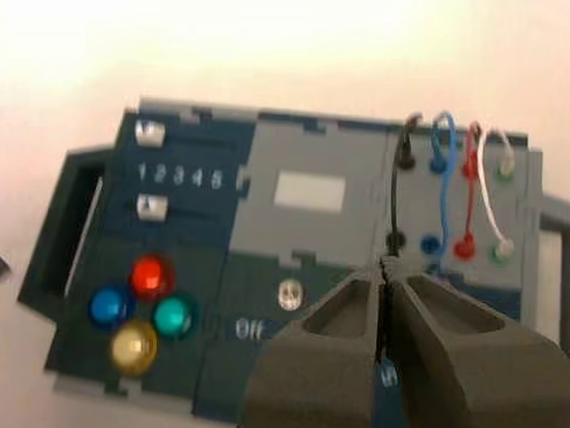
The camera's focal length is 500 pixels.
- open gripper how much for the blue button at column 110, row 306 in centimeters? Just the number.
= 2.9
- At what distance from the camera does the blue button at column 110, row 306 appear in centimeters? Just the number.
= 33.2
